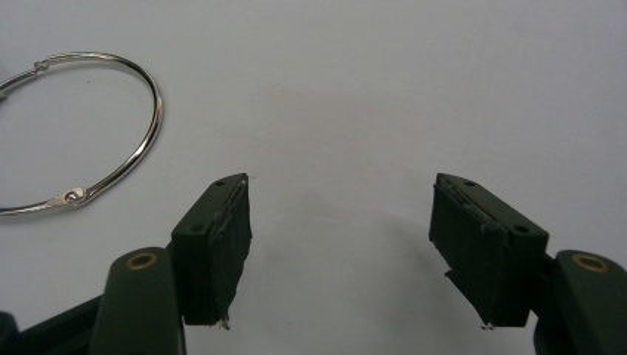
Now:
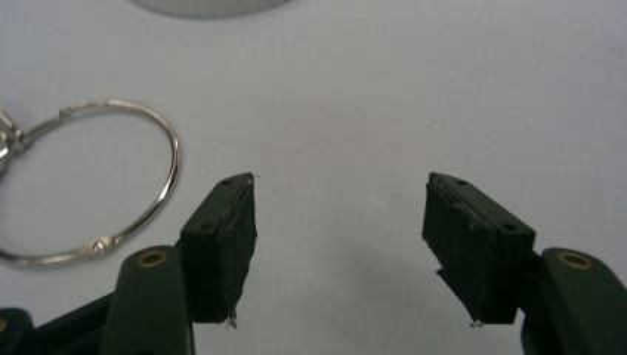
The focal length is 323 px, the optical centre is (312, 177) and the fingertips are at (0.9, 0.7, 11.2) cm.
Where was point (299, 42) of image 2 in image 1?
out of view
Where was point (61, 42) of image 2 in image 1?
out of view
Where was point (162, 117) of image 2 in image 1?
[145, 70]
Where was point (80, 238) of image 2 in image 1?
[53, 190]
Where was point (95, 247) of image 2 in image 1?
[67, 198]
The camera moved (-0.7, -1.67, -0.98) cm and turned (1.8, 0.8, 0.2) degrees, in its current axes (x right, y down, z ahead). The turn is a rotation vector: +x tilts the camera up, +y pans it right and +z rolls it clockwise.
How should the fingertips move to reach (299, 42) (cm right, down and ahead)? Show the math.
Match in image 1: out of view, so can't triangulate
Depth by eye ≈ 20.3 cm
Right of the camera = (x − centre x) × depth ÷ focal length = (299 − 312) × 20.3 ÷ 323 = -0.8 cm
Down from the camera = (y − centre y) × depth ÷ focal length = (42 − 177) × 20.3 ÷ 323 = -8.5 cm
Offset = (right, down, depth) − fingertips = (-0.8, -8.5, 20.3) − (0.9, 0.7, 11.2) = (-1.7, -9.2, 9.1) cm
Would the fingertips close on that exact spot? no
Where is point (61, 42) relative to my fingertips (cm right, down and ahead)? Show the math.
Match in image 1: out of view, so can't triangulate
Depth by eye ≈ 20.2 cm
Right of the camera ≈ -15.9 cm
Down from the camera ≈ -8.6 cm
Offset = (right, down, depth) − fingertips = (-15.9, -8.6, 20.2) − (0.9, 0.7, 11.2) = (-16.8, -9.3, 9.0) cm
Would the fingertips close on that exact spot? no
